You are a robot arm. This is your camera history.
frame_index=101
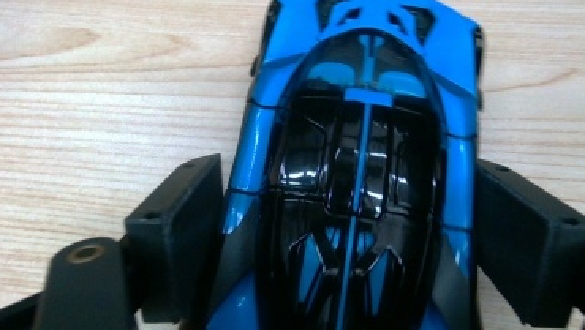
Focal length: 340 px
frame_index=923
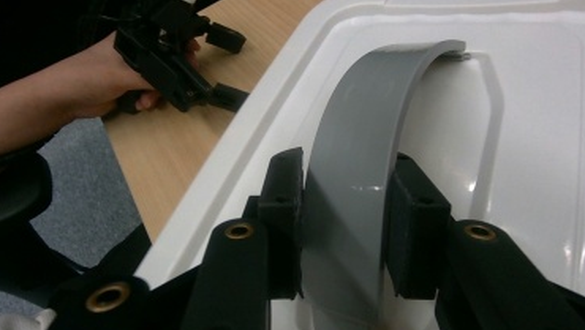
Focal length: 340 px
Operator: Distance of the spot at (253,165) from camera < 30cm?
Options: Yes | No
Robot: Yes
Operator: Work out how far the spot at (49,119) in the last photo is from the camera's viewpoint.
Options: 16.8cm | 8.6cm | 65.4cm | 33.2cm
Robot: 33.2cm
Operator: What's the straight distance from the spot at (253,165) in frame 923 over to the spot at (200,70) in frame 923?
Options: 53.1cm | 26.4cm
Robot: 26.4cm
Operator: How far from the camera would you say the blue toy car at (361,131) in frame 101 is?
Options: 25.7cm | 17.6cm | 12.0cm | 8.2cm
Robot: 8.2cm
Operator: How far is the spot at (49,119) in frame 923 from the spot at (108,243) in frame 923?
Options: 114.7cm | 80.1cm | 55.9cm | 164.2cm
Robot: 80.1cm
